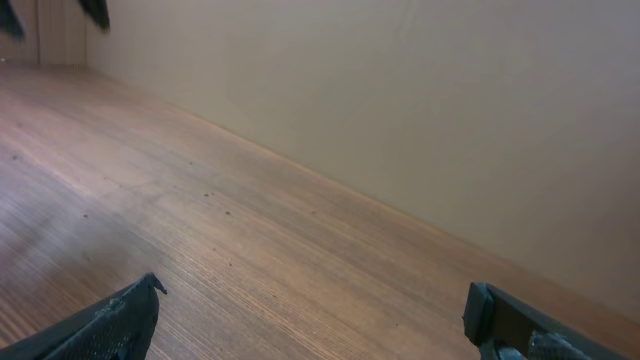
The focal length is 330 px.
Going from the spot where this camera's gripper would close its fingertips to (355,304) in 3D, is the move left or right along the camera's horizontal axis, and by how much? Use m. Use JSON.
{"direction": "right", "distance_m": 0.045}

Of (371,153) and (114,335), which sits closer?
(114,335)

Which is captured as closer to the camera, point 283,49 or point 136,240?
point 136,240

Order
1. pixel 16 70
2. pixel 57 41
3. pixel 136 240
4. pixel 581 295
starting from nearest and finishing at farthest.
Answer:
pixel 136 240 → pixel 581 295 → pixel 16 70 → pixel 57 41

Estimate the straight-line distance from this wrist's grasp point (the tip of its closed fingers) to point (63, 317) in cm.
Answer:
27.7

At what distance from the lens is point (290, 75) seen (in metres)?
0.661

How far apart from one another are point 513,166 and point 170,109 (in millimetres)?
735

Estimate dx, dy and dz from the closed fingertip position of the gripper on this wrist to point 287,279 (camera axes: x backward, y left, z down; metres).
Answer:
(-0.281, 0.034, 0.081)

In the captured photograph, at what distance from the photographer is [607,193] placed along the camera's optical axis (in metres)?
0.488

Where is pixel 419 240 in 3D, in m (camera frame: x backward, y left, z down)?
(-0.550, -0.174, 0.104)

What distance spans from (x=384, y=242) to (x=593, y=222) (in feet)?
1.084

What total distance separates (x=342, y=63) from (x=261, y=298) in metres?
0.449

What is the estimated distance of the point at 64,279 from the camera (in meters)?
0.293

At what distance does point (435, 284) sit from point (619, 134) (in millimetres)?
347

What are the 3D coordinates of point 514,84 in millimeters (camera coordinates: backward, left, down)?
(-504, -310, -148)

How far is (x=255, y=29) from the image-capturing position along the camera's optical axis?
26.25 inches

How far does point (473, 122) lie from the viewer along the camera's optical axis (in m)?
0.542

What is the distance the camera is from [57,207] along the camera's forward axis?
0.372 metres

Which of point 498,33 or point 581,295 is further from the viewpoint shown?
point 581,295

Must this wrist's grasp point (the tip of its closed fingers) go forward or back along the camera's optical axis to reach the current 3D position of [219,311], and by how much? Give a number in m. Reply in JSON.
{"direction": "forward", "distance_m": 0.216}

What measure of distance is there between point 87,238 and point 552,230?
0.664 m

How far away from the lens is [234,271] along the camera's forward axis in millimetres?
364

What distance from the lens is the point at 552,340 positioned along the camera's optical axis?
64 mm

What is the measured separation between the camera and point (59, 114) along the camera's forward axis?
1.922ft

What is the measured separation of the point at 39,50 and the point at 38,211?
0.685 m

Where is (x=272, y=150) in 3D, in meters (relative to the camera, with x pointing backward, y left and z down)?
(-0.724, 0.098, -0.064)

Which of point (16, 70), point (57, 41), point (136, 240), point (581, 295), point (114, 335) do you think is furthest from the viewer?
point (57, 41)
